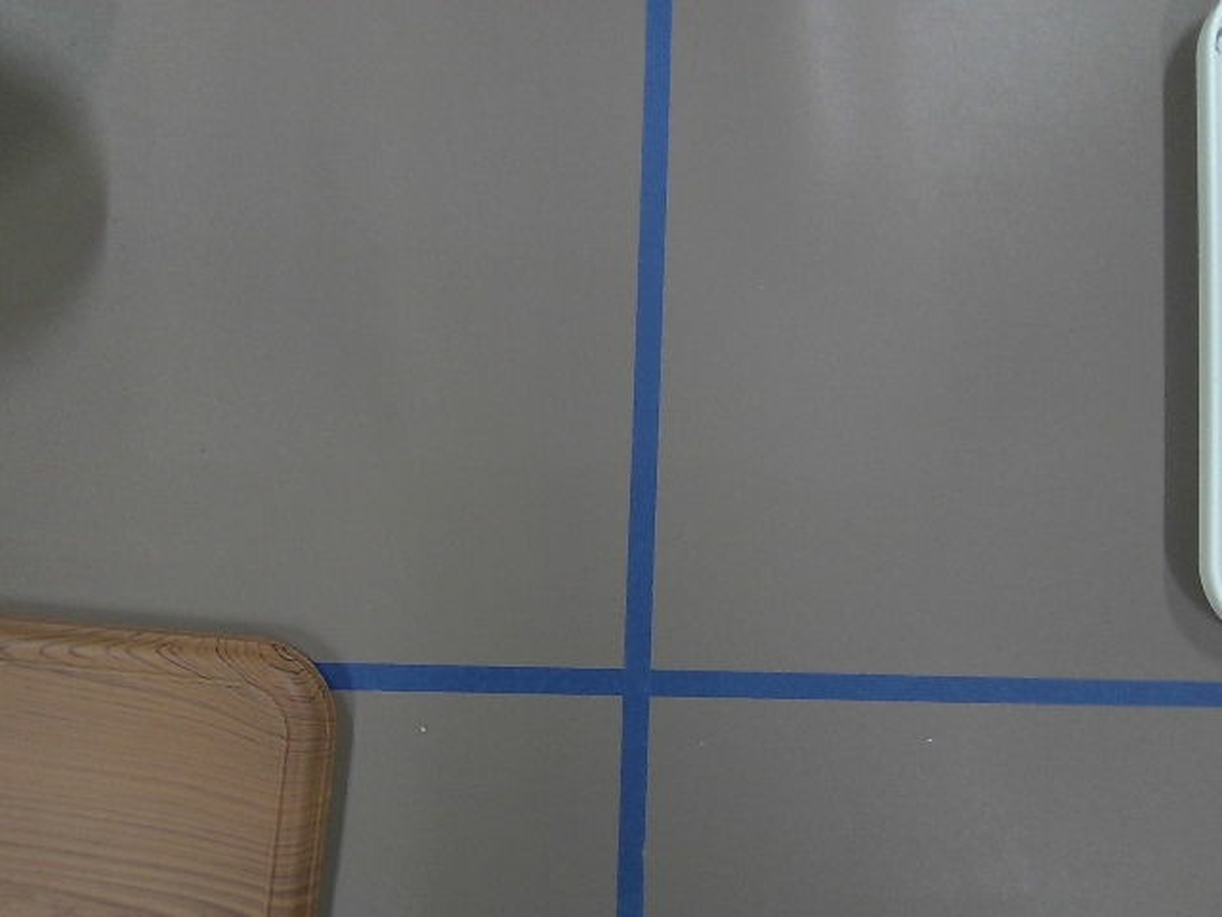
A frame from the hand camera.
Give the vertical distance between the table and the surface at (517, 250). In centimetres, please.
0.0 cm
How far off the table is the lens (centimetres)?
33.5 cm
